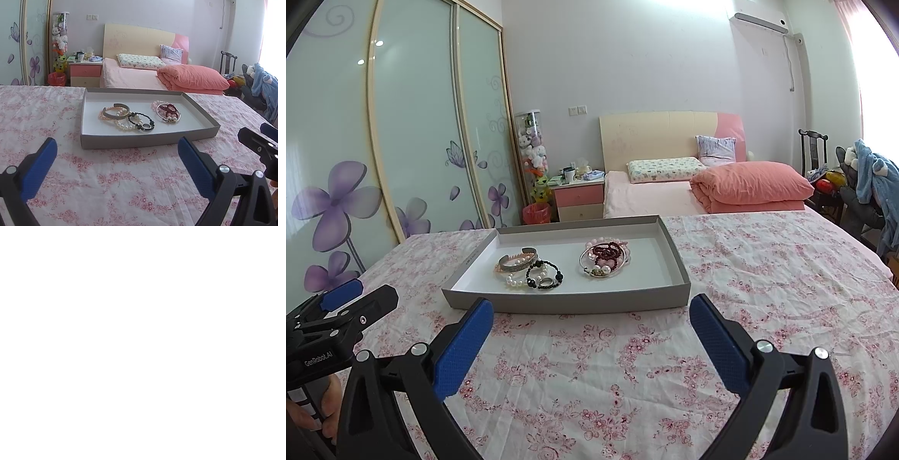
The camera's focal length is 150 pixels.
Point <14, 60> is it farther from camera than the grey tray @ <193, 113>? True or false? True
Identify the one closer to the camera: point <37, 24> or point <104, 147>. Point <104, 147>, I think.
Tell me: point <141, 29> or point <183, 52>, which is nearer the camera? The closer one is point <141, 29>.
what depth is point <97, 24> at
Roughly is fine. Roughly 1848 mm from the viewpoint.
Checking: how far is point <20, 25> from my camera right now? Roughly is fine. Close to 882 mm.
